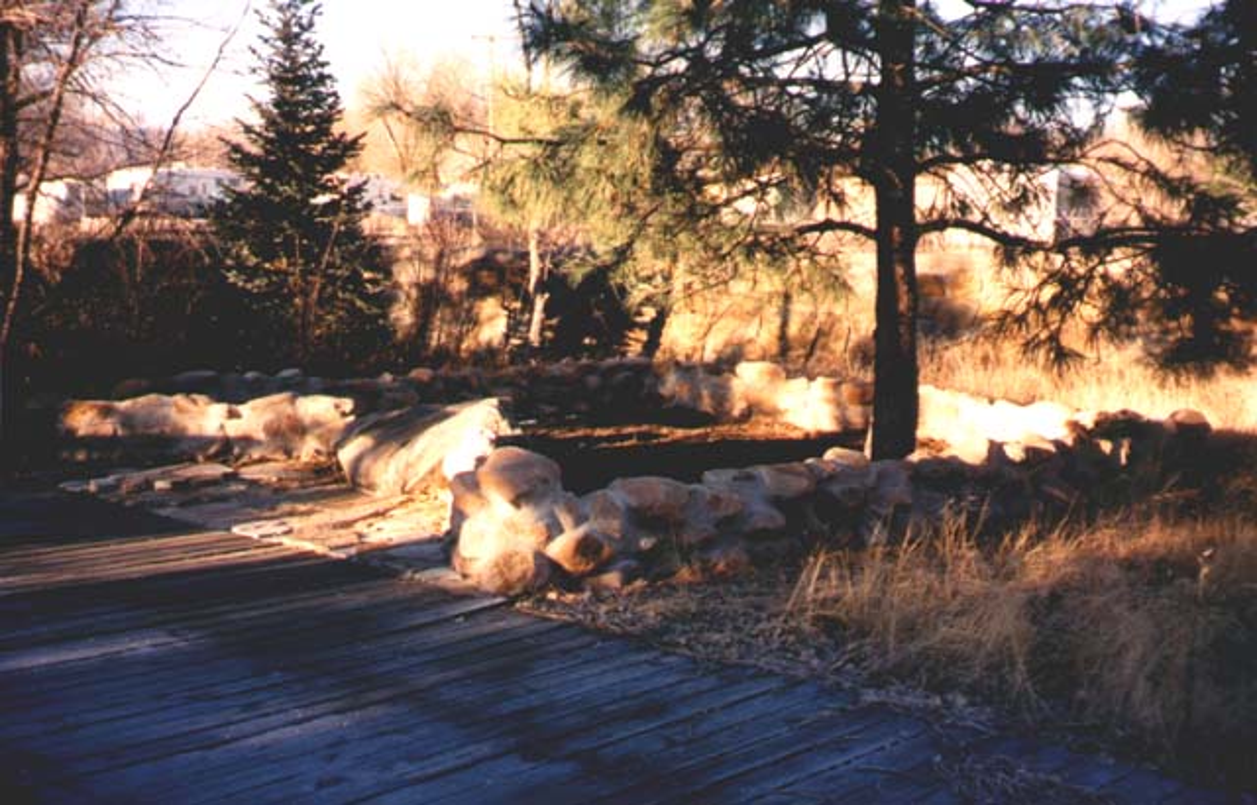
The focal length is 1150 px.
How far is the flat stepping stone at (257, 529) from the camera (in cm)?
610.2
